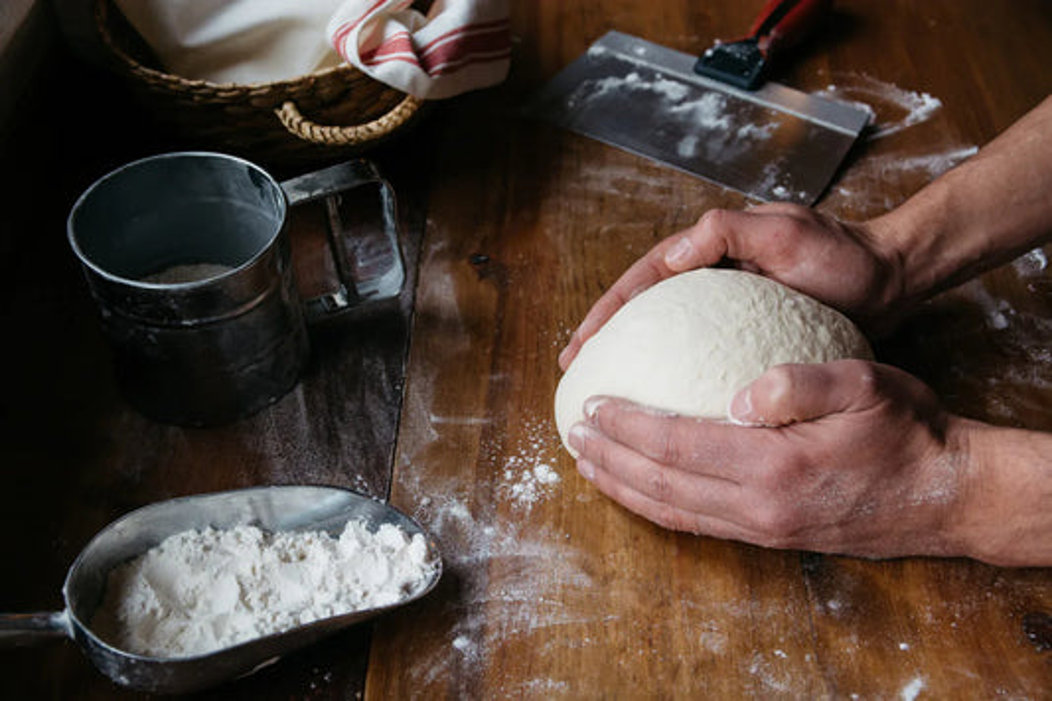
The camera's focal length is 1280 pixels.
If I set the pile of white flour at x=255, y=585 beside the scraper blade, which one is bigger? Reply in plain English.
The scraper blade is larger.
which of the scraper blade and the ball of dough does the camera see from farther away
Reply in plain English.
The scraper blade lies farther out.
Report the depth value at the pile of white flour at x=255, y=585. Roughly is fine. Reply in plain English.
That's 54 centimetres.
